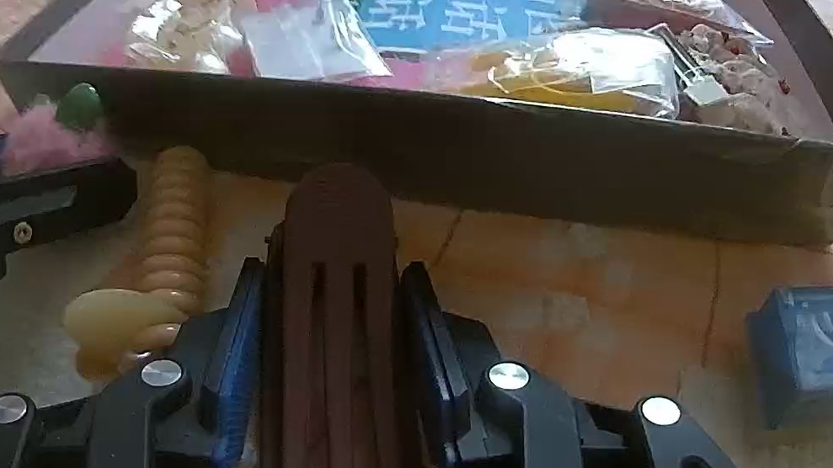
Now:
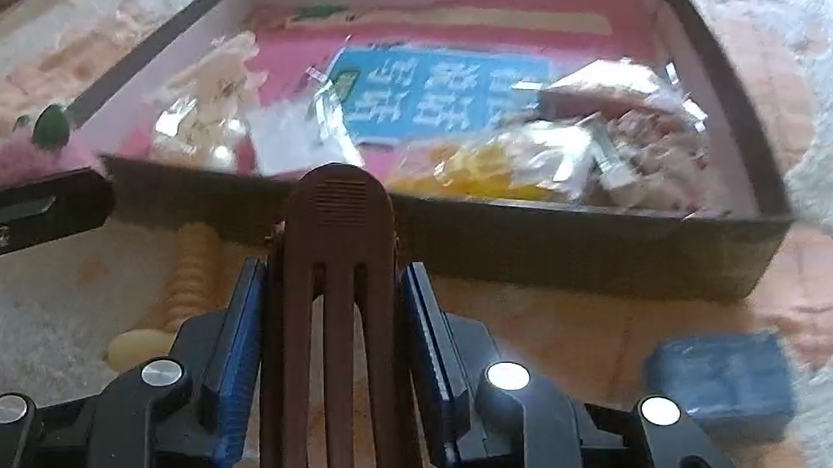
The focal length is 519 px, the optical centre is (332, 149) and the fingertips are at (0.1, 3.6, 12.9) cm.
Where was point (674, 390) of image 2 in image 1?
[798, 351]
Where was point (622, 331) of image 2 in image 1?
[711, 280]
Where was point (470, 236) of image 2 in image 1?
[543, 157]
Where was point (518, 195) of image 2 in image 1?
[606, 104]
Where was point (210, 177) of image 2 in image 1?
[199, 81]
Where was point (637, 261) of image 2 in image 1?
[723, 199]
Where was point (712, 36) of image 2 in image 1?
out of view
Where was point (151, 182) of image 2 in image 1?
[128, 94]
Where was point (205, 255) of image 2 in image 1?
[192, 188]
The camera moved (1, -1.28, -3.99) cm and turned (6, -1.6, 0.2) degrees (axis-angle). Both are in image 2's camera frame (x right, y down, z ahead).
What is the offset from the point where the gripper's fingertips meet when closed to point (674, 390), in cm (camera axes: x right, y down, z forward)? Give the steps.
In image 1: (798, 351)
Lens distortion: too large to triangulate
Estimated depth ≈ 9.8 cm
Right of the camera ≈ 8.5 cm
Down from the camera ≈ 6.0 cm
Offset = (right, down, depth) - fingertips = (8.5, 6.0, 9.8) - (0.1, 3.6, 12.9) = (8.4, 2.4, -3.1) cm
Would closing now pinch that exact spot? no
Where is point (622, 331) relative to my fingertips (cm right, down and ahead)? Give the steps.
In image 1: (711, 280)
Lens distortion: too large to triangulate
Estimated depth ≈ 13.8 cm
Right of the camera ≈ 9.1 cm
Down from the camera ≈ 5.8 cm
Offset = (right, down, depth) - fingertips = (9.1, 5.8, 13.8) - (0.1, 3.6, 12.9) = (9.0, 2.2, 0.9) cm
Would closing now pinch that exact spot? no
